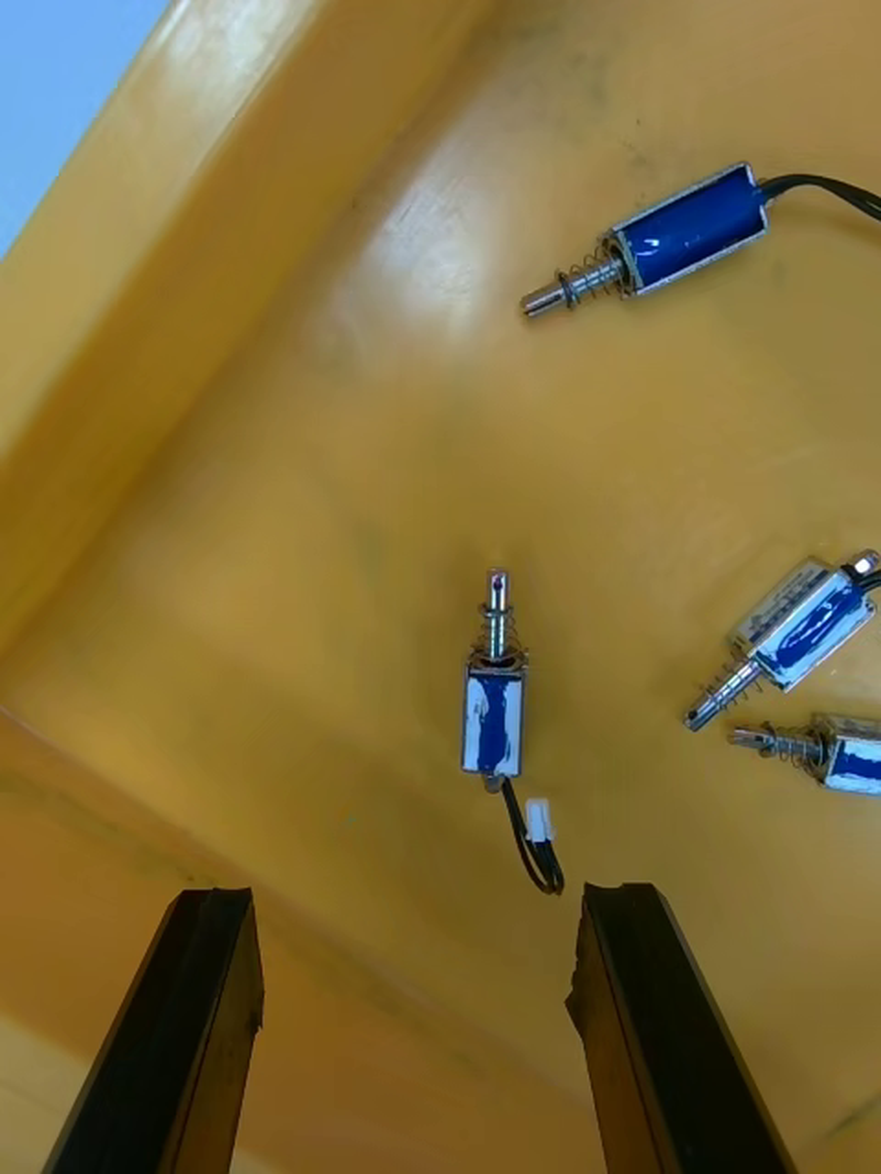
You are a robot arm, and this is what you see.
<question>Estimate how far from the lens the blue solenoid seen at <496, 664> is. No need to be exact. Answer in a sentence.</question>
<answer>Along the camera's viewing axis, the blue solenoid seen at <496, 664> is 177 millimeters out.</answer>
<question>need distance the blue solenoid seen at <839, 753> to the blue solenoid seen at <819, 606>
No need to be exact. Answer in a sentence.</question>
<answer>The blue solenoid seen at <819, 606> lies at a distance from the blue solenoid seen at <839, 753> of about 41 millimeters.</answer>
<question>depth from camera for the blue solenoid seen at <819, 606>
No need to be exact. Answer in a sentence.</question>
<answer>The camera's distance to the blue solenoid seen at <819, 606> comes out to 172 millimeters.</answer>
